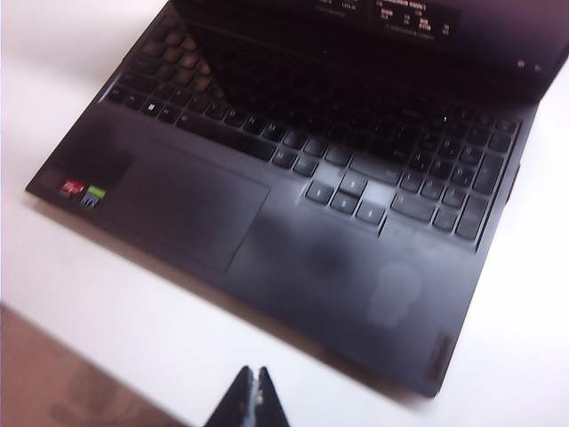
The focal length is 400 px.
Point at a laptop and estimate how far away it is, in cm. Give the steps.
Location: (315, 155)
Edge pixels: (124, 57), (506, 202)
Apparent span = sqrt((506 - 124)**2 + (202 - 57)**2) = 409 px
Actual span ~ 35.6 cm
Depth = focal length * actual span / apparent span = 400 * 35.6 / 409 = 34.8 cm
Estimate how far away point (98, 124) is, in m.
0.362
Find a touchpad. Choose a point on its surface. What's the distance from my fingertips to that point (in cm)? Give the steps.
Where the fingertips would meet: pixel (251, 369), depth ~ 9.6 cm
Touchpad: pixel (187, 205), depth ~ 31.7 cm
Forward = object depth - fingertip depth = 31.7 - 9.6 = 22.1 cm
Right of the fingertips ~ -7.2 cm
Down from the fingertips ~ -4.3 cm
Distance = sqrt(forward**2 + right**2 + down**2) = sqrt(22.1**2 + (-7.2)**2 + (-4.3)**2) = 23.6 cm
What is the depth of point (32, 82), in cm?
42.3
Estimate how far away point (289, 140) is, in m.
0.329
